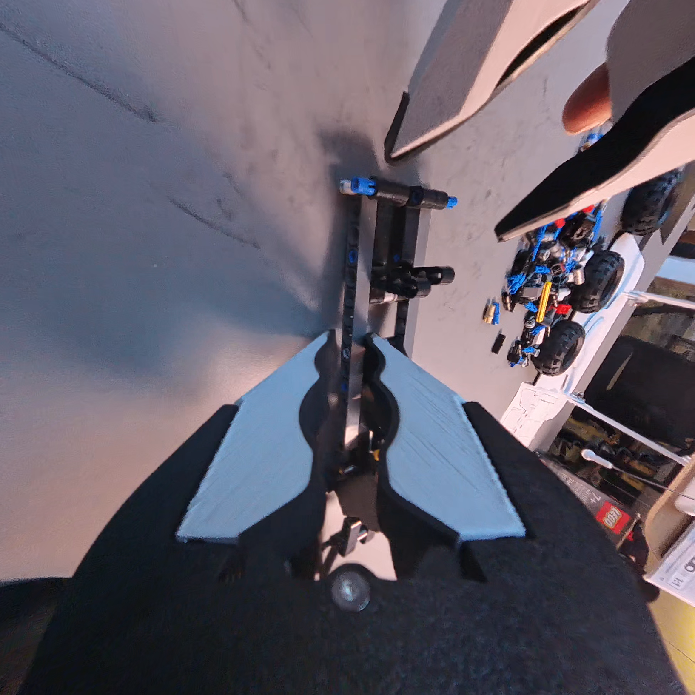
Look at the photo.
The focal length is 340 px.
**Question:** Is the separation between pixel [131, 3] and the camera under 200 mm? Write 1 for yes and 0 for no.
**Answer:** 1

**Question:** Is the separation between pixel [90, 392] and the camera under 50 mm? Write 1 for yes and 0 for no.
**Answer:** 0

**Question:** Is the separation between pixel [673, 118] and the camera under 52 mm? Write 1 for yes and 0 for no.
**Answer:** 0

**Question:** Is the separation between pixel [261, 307] and the camera under 70 mm? Write 1 for yes and 0 for no.
**Answer:** 0

**Question:** Is the separation between pixel [34, 598] and the camera under 80 mm? Write 1 for yes and 0 for no.
**Answer:** 0

**Question:** Is the separation between pixel [673, 128] and the camera under 69 mm? Write 1 for yes and 0 for no.
**Answer:** 0

**Question:** Give the depth of pixel [170, 583] relative to the camera. Use mm.
**Answer:** 54 mm

